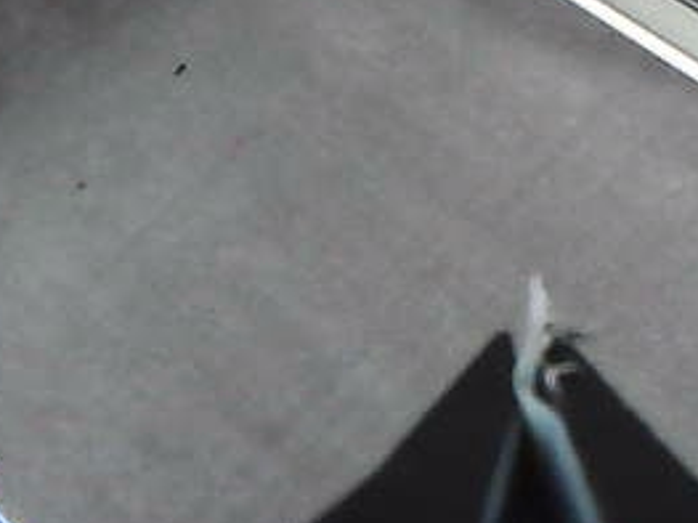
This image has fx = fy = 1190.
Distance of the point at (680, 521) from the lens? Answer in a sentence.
The point at (680, 521) has a depth from the camera of 89 mm.
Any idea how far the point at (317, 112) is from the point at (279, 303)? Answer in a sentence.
The straight-line distance between the point at (317, 112) and the point at (279, 303) is 74 mm.
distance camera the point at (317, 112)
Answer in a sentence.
From the lens, the point at (317, 112) is about 451 mm away.
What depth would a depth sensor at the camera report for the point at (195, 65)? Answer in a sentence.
The distance between the lens and the point at (195, 65) is 473 mm.
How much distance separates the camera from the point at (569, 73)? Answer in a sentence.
From the lens, the point at (569, 73) is about 426 mm away.
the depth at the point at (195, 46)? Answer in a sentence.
The distance from the camera to the point at (195, 46) is 475 mm.
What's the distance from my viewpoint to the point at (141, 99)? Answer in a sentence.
From the viewpoint of this photo, the point at (141, 99) is 475 mm away.
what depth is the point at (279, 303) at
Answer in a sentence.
The estimated depth of the point at (279, 303) from the camera is 432 mm.
